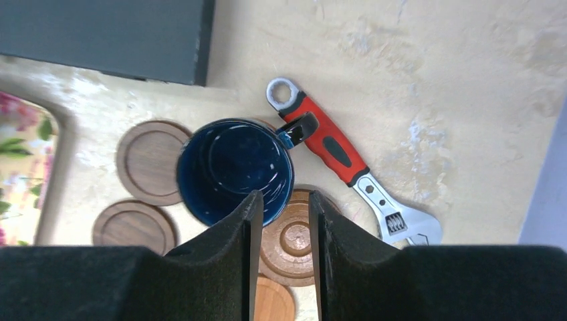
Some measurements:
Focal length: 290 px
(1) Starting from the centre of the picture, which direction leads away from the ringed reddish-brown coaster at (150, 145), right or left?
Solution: Right
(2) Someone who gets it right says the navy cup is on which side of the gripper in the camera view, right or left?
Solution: Left
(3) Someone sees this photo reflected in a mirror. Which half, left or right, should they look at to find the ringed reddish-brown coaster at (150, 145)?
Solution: Right
